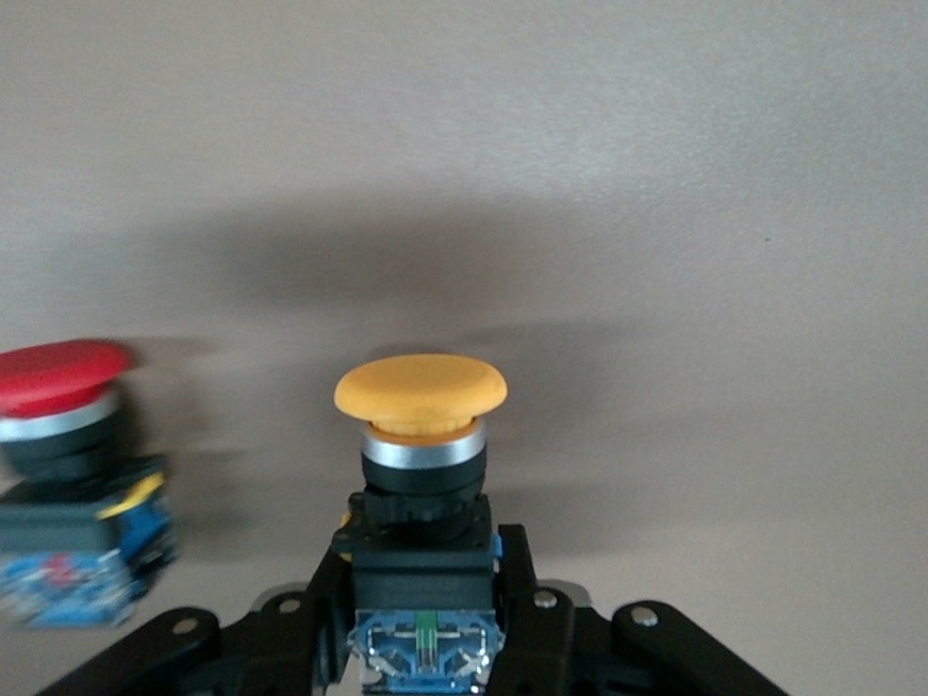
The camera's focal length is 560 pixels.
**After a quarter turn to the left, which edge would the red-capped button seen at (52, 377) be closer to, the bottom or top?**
Bottom.

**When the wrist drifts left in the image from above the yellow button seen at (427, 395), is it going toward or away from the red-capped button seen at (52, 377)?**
Toward.

